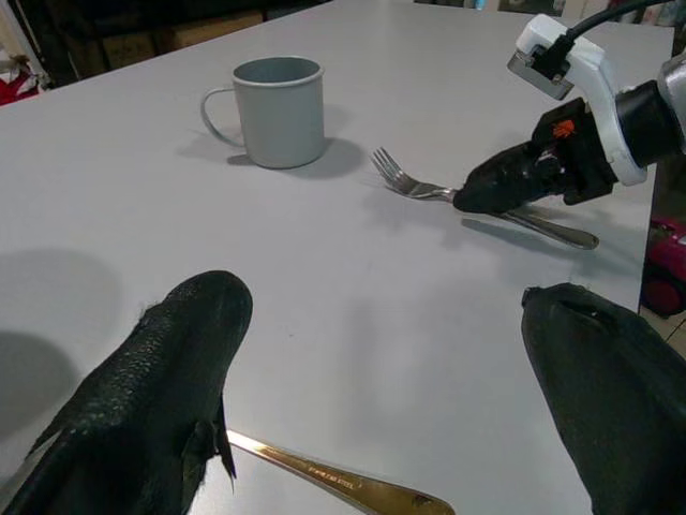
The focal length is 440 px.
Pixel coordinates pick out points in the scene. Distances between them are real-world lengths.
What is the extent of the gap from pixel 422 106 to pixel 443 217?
21.9cm

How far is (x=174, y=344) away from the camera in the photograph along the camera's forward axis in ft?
0.22

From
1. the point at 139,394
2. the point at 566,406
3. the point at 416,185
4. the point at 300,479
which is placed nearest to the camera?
the point at 139,394

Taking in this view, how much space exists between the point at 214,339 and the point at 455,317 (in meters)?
0.21

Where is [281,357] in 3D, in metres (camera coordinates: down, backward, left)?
(0.055, -0.243, 0.037)

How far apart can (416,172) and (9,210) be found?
1.131 ft

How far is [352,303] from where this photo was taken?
0.27 metres

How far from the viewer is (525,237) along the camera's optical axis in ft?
1.05

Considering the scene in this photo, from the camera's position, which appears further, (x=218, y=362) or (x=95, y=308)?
(x=95, y=308)

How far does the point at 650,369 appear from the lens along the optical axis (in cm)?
6.6

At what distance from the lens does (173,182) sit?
1.268 feet

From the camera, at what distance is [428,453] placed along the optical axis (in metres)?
0.20

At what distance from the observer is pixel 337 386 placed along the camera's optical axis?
228mm

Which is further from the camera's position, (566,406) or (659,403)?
(566,406)

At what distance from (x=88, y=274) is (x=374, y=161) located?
249mm

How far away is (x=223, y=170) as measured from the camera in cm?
40.4

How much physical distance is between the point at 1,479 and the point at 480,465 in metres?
0.21

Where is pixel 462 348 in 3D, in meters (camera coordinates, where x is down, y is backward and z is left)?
(0.050, -0.246, -0.064)

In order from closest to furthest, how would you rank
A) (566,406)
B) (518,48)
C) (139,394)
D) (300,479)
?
1. (139,394)
2. (566,406)
3. (300,479)
4. (518,48)

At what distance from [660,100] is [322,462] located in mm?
252

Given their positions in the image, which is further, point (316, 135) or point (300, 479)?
point (316, 135)

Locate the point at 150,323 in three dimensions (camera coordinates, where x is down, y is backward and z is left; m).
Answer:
(0.010, -0.070, 0.032)

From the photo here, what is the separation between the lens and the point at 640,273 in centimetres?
28.9
